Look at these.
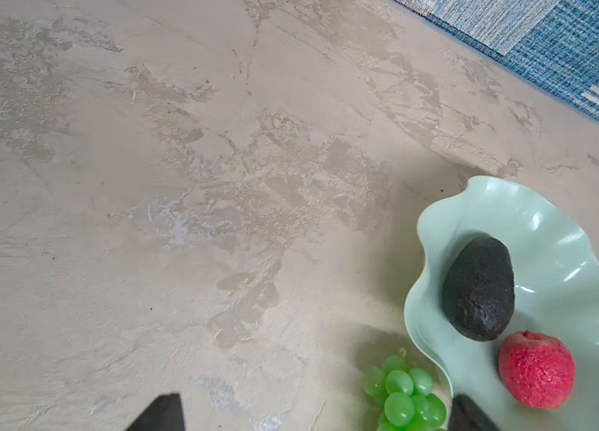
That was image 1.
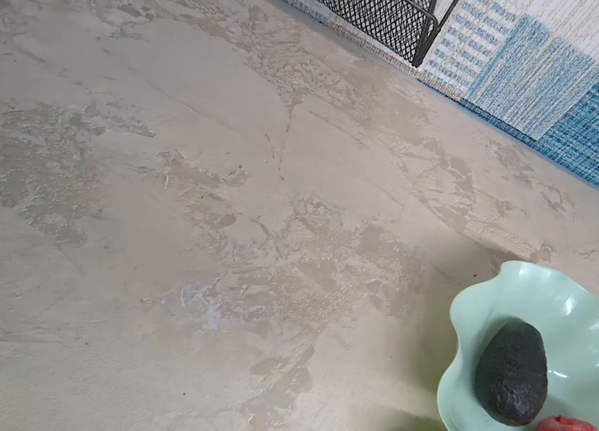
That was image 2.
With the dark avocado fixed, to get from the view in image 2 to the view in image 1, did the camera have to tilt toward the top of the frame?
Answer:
no
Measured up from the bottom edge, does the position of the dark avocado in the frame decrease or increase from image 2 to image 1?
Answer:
increase
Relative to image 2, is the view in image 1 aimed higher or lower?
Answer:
lower
